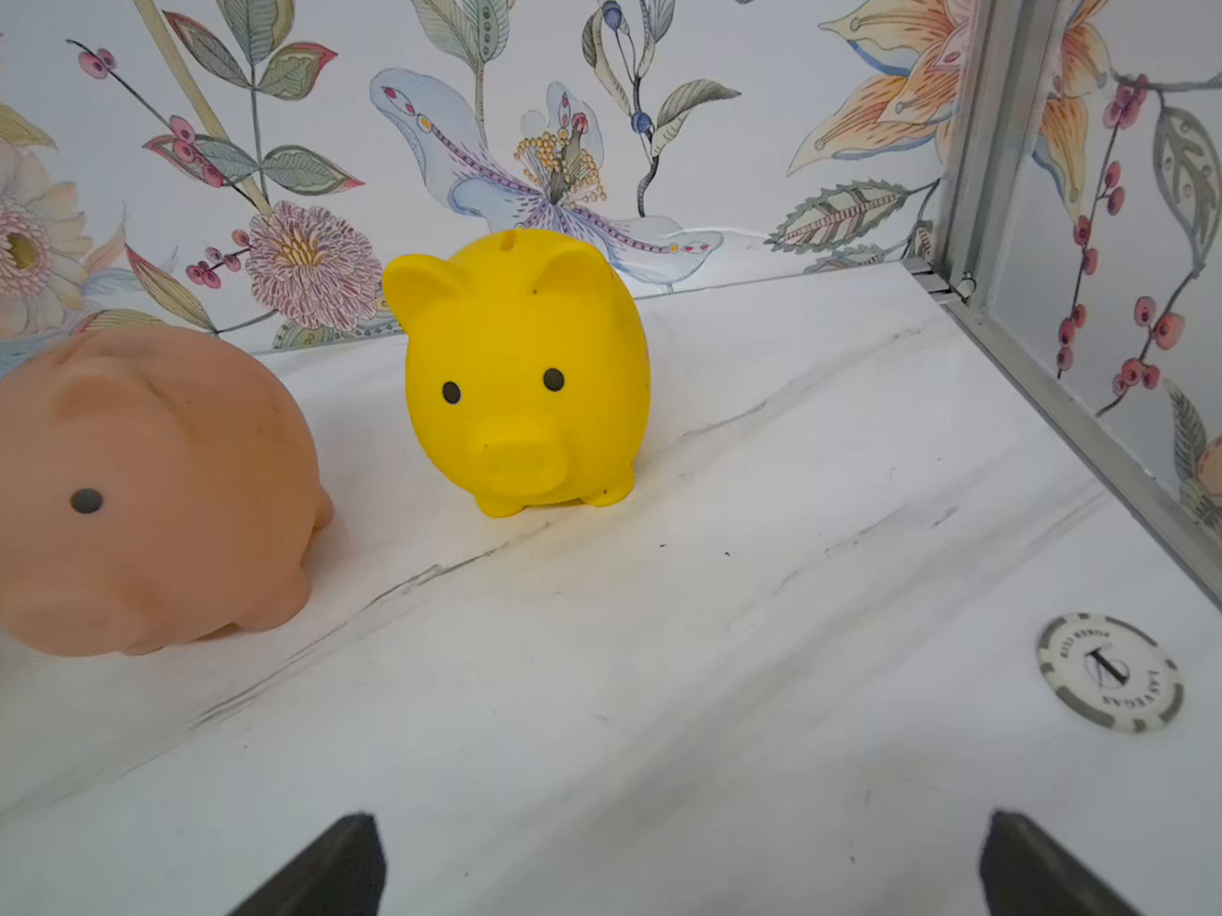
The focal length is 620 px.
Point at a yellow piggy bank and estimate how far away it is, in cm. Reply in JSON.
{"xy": [527, 346], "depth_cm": 21.7}
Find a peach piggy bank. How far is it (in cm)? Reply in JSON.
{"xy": [127, 500], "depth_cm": 18.6}
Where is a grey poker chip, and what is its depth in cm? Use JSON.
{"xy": [1113, 673], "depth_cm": 20.3}
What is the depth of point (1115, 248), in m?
0.34
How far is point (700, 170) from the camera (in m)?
0.43
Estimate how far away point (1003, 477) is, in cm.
27.3
